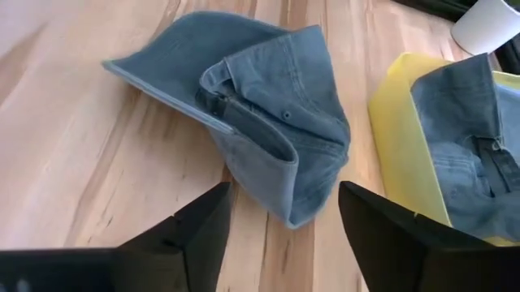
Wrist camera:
Query: In the direction the gripper is pointing, how far off is the yellow bin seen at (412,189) (cm)?
Result: 10.4
Query: Which way should the end effector shift to line up with the yellow bin, left or right?
Result: right
Query: Which way should the end effector shift to line up with the grey hat seen at (239,71), left or right?
Result: left
